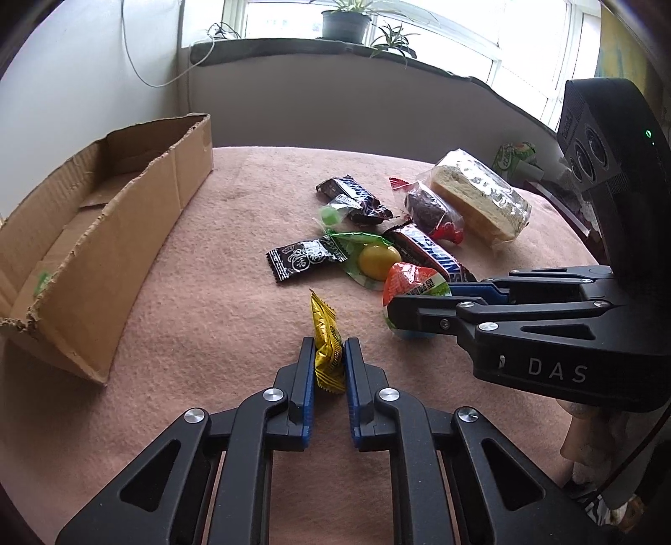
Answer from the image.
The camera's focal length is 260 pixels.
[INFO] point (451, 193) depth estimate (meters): 0.22
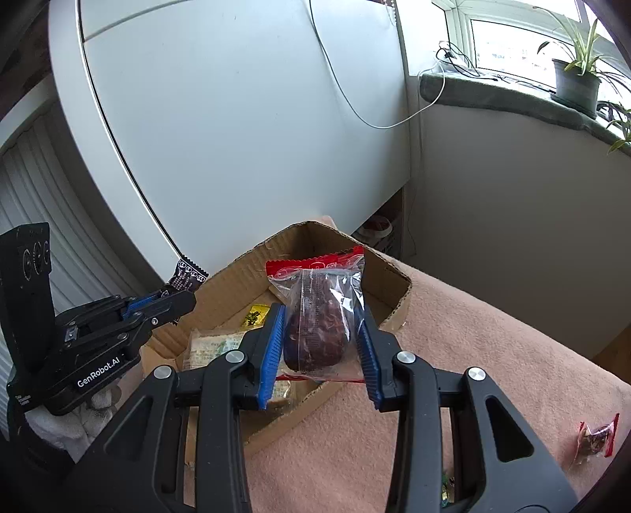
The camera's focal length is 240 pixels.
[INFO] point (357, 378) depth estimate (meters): 0.11
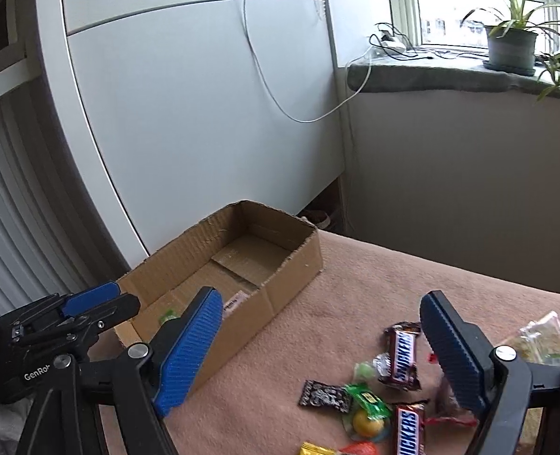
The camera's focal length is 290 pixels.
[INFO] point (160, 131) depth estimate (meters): 0.41
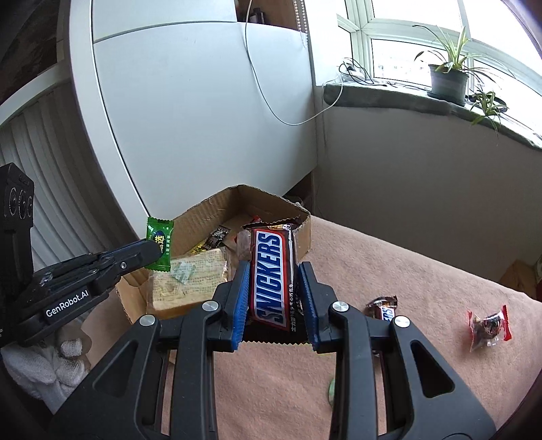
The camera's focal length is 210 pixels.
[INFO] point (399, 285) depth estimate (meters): 0.23
